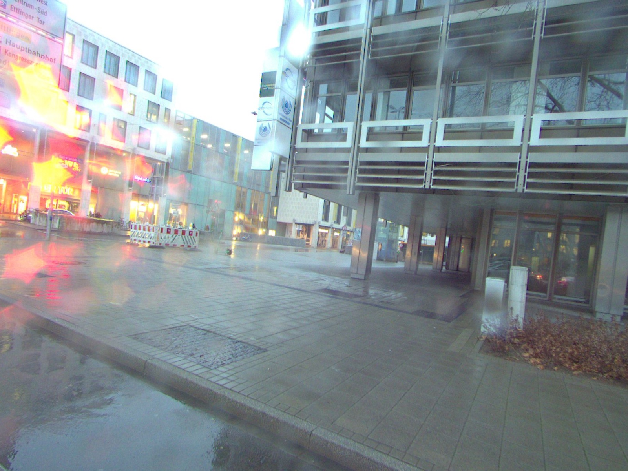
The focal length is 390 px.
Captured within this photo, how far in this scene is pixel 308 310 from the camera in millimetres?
7487

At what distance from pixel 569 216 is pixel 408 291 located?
6.50 m

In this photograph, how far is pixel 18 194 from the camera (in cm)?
4969

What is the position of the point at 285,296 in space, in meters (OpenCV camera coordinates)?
(-0.63, 1.34, 8.74)

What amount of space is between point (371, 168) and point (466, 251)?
24.5 meters

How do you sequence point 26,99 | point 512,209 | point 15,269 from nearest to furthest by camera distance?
point 15,269, point 26,99, point 512,209

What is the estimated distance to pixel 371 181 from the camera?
13689 mm

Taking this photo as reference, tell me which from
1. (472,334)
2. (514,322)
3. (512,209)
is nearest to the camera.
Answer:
(514,322)

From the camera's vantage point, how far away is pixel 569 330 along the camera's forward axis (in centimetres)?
568

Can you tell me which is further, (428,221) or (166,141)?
(166,141)

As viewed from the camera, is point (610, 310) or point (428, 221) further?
point (428, 221)

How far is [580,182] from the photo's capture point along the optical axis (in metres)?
9.84

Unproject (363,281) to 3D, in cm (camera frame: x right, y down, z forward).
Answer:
(178, 159, 1386)

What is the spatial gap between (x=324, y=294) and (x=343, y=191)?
19.0 feet

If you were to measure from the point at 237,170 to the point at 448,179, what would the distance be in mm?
60720

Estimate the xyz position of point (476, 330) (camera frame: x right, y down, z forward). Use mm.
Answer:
(3197, 1789, 7552)

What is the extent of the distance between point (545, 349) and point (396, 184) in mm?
7376

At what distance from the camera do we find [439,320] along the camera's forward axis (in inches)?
319

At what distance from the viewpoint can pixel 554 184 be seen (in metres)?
11.1

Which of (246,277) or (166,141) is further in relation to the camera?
(166,141)

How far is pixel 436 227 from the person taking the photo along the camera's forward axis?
29436 mm

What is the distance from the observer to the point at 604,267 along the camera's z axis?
10.7 meters

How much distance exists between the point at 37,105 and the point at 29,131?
40.7 metres
